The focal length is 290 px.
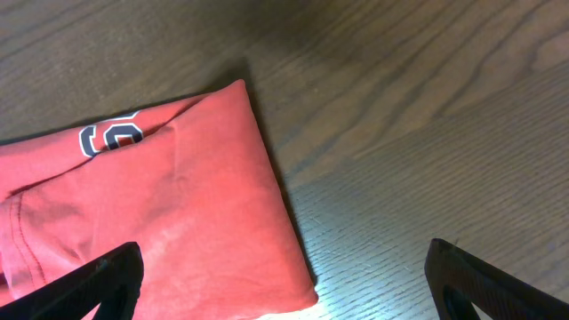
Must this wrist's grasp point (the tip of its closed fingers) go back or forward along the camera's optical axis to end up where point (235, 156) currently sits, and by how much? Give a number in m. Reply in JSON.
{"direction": "forward", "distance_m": 0.097}

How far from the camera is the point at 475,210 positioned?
0.22 meters

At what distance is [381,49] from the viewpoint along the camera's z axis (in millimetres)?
213

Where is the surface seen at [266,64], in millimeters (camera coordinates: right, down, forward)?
(-12, -71, 218)

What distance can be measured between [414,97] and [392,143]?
3.8cm

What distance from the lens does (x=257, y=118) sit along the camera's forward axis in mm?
223

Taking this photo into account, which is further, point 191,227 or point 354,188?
point 354,188

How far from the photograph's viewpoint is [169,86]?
0.22 m

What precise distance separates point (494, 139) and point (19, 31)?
1.239ft

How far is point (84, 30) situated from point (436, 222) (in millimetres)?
314

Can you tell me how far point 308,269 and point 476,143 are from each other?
0.16 metres

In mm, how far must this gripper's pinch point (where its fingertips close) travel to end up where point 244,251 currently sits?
113

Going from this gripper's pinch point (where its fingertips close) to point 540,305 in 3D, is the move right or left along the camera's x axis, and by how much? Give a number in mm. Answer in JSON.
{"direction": "right", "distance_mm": 54}

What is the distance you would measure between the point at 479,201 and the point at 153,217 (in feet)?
0.80

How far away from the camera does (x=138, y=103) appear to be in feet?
0.74

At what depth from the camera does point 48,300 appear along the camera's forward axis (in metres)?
0.06

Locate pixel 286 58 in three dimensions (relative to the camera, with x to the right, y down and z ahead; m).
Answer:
(0.004, -0.076, 0.217)

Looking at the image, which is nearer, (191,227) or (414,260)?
(191,227)

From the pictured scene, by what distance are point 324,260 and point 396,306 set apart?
7.1 cm

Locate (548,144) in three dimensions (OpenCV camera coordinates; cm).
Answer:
(19.9, -1.1, 21.3)

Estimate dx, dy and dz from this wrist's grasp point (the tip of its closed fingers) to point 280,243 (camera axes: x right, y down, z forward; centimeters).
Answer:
(-0.1, 2.4, 10.7)

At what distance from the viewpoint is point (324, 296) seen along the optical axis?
236 mm

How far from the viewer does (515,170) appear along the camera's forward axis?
0.711 feet

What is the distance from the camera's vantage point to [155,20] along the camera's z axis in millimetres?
220
